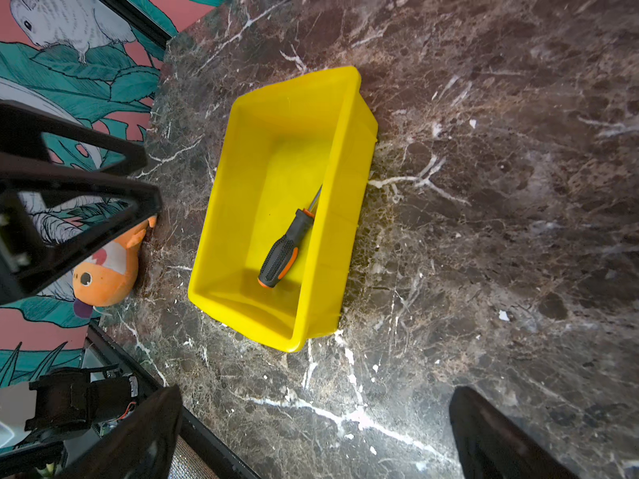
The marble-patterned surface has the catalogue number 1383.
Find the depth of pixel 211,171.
It's about 0.473 m away.

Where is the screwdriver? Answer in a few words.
In the yellow bin.

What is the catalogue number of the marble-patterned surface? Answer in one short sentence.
Its catalogue number is 1383.

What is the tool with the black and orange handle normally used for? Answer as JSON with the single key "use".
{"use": "turning screws"}

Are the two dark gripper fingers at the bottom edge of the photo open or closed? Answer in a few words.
They are open.

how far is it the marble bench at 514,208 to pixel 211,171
My estimate is 0.440 m.

